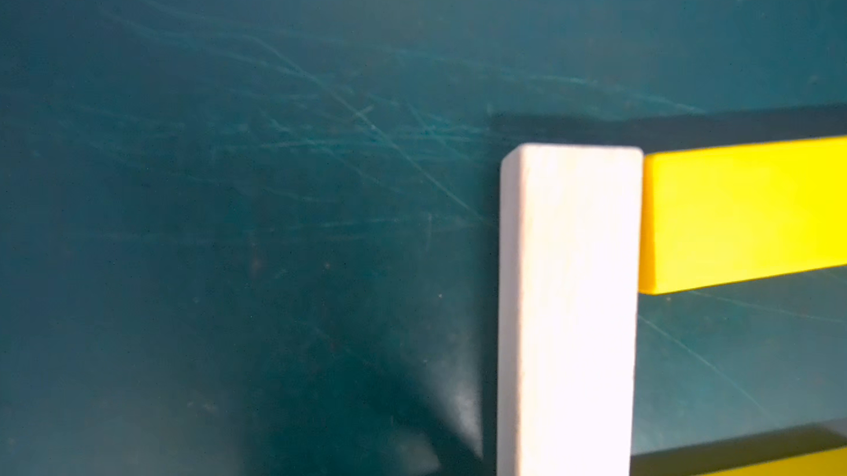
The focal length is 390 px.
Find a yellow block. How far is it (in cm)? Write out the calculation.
Location: (778, 208)
Opposite edges: (795, 141), (807, 269)
Size in pixels = √((807 - 795)² + (269 - 141)²) = 129 px
Actual size ≈ 2.8 cm
Distance from the camera = focal length × actual size / size in pixels = 390 × 2.8 / 129 = 8.5 cm
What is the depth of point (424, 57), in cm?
8.3
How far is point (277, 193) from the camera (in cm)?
8.2
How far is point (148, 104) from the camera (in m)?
0.08
